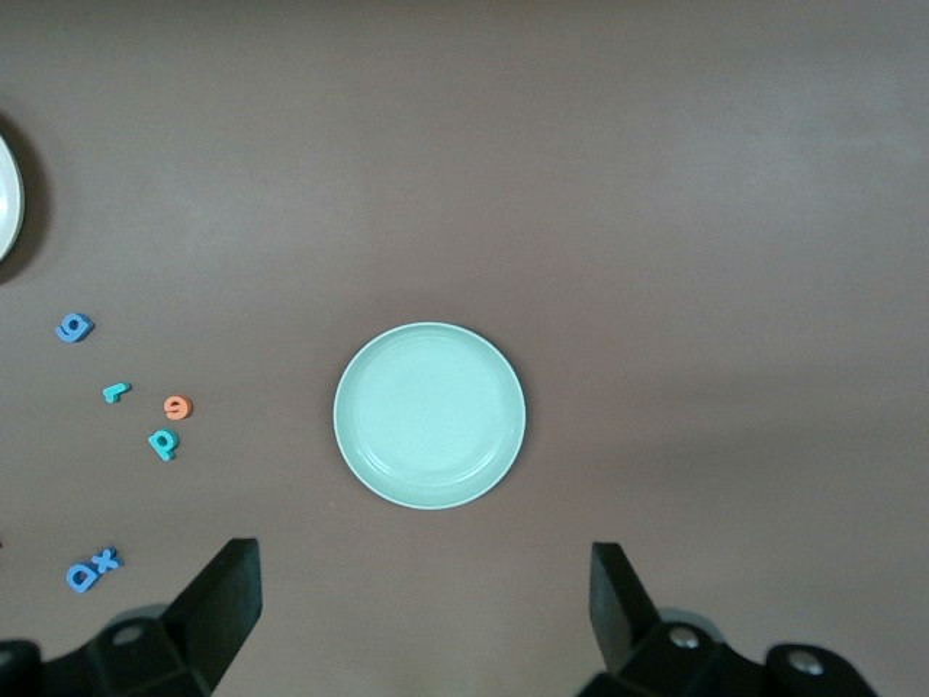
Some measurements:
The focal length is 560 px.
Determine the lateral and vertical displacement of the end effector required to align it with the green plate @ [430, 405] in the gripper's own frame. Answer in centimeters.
left 2.5cm / down 4.9cm
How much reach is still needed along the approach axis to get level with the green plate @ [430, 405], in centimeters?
about 43.1cm
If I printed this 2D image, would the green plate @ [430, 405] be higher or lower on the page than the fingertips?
higher
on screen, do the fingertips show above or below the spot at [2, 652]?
above
